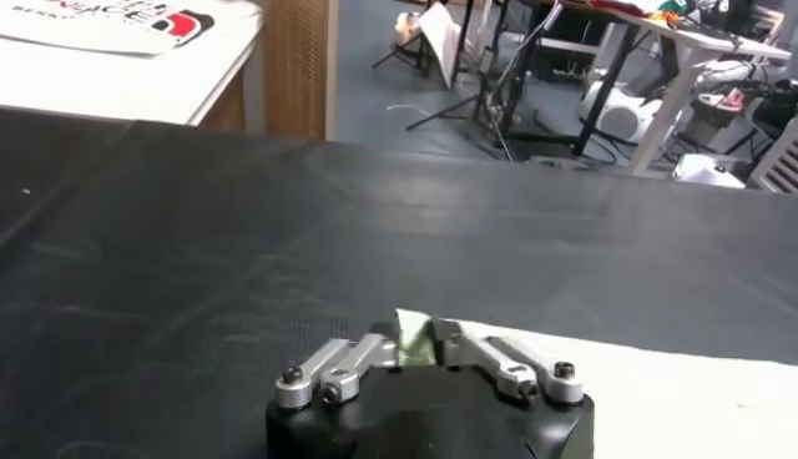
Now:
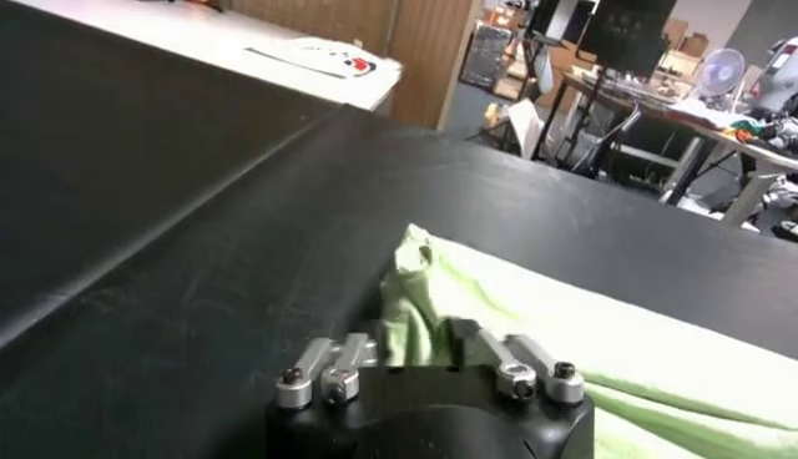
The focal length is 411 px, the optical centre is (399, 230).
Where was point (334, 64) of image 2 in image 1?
[135, 34]
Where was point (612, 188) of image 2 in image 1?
[571, 175]
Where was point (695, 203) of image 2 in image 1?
[620, 93]
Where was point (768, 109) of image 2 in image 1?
out of view
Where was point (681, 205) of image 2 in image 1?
[608, 101]
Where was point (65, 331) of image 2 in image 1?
out of view
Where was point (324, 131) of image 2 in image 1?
[66, 221]
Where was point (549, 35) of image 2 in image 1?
out of view
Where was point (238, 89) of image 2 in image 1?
out of view
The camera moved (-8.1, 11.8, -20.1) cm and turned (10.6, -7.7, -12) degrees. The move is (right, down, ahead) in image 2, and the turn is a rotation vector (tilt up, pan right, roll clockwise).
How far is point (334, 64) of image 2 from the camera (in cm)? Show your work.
Match in image 1: (135, 34)
Lens distortion: small
With the camera's turn undone = (135, 34) rotated by (-10.6, 7.7, 12) degrees = (254, 92)
Shift in x = 254 - 334 = -80 px
Pixels from centre = 254 - 399 = -145 px
Depth = (focal length * move right - pixels from centre * move ahead) / shift = (411 * (-8.1) - (-145) * (-20.1)) / (-80) = (-3329.1 - 2914.5) / (-80) = -6243.6 / (-80) = 78.0 cm
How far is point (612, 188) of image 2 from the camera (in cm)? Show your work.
Match in image 1: (571, 175)
Lens distortion: small
With the camera's turn undone = (571, 175) rotated by (-10.6, 7.7, 12) degrees = (640, 295)
Shift in y = 295 - 188 = 107 px
Pixels from centre = 295 - 230 = 65 px
Depth = (focal length * move down - pixels from centre * move ahead) / shift = (411 * 11.8 - 65 * (-20.1)) / 107 = (4849.8 - (-1306.5)) / 107 = 6156.3 / 107 = 57.5 cm
